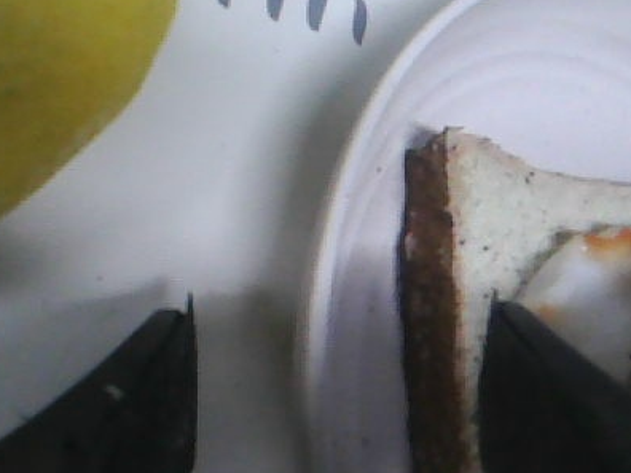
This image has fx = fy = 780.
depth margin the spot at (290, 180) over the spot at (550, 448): 6 cm
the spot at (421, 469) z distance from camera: 15 cm
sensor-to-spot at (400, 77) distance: 15 cm
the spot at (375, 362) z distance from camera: 16 cm
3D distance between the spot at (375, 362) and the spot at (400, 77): 6 cm
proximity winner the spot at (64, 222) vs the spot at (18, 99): the spot at (18, 99)
